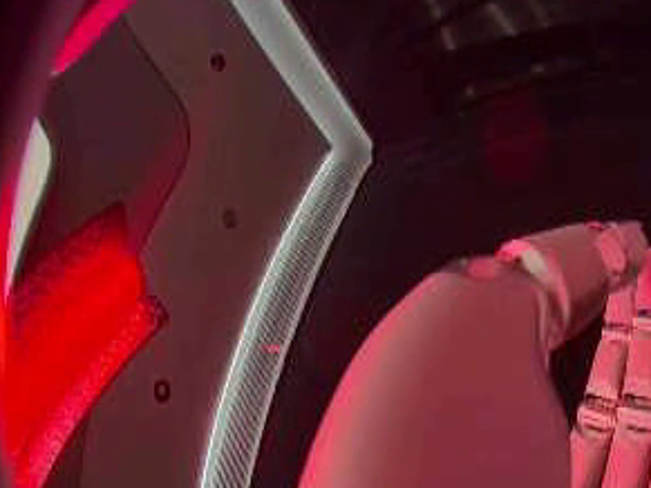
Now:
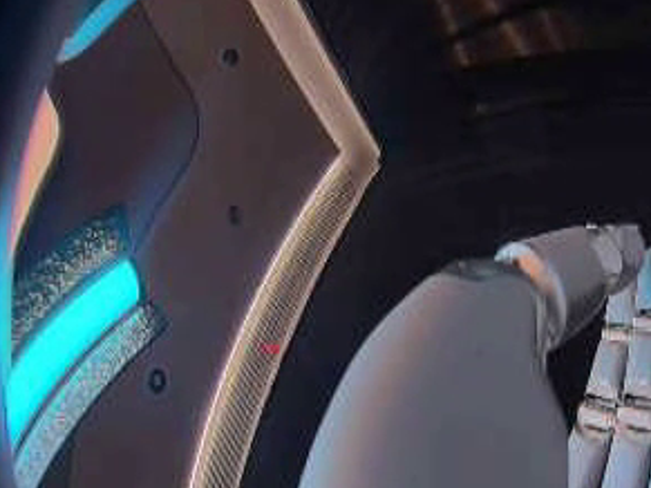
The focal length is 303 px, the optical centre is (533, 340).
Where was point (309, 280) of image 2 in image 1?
[308, 277]
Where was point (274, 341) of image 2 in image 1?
[276, 339]
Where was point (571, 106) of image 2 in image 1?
[562, 82]
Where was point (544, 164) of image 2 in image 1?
[538, 141]
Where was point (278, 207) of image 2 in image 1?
[273, 207]
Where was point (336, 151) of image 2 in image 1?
[328, 145]
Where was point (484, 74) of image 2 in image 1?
[473, 58]
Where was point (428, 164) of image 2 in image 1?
[421, 151]
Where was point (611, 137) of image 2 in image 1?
[604, 110]
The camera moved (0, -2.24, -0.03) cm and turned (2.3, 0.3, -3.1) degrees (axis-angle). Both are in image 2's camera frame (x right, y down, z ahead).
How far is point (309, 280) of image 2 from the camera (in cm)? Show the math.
In image 1: (308, 277)
Lens distortion: too large to triangulate
Estimated depth ≈ 130.2 cm
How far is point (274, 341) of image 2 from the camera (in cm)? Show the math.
In image 1: (276, 339)
Lens distortion: too large to triangulate
Estimated depth ≈ 116.7 cm
